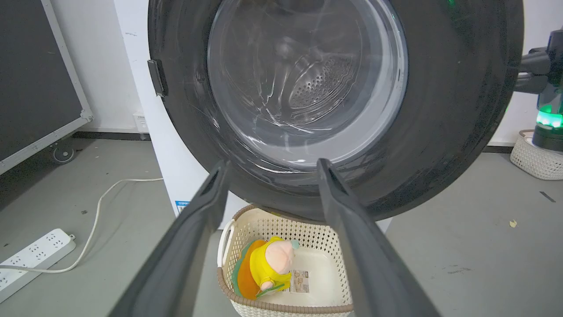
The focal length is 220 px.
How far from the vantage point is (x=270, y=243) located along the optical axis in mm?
485

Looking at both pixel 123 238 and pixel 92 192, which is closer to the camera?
pixel 123 238

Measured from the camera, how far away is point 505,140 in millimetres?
1050

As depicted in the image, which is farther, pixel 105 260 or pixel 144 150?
pixel 144 150

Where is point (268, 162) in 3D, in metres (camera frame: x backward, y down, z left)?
(-0.464, 0.022, 0.022)

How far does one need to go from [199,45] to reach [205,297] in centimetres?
54.7

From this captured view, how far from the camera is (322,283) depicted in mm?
535

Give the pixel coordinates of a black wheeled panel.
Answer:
(35, 79)

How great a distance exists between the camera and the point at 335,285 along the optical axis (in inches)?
20.49

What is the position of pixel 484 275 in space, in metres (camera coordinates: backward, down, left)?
(-0.554, 0.338, -0.566)

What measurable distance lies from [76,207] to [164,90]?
2.296ft

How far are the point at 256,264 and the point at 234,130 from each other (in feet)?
0.956

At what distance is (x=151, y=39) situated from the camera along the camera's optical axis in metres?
0.330

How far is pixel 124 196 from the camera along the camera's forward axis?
0.783 m

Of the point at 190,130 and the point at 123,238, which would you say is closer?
the point at 190,130

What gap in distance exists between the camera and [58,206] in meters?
0.733

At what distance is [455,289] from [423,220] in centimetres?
23.2

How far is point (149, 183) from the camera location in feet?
2.777
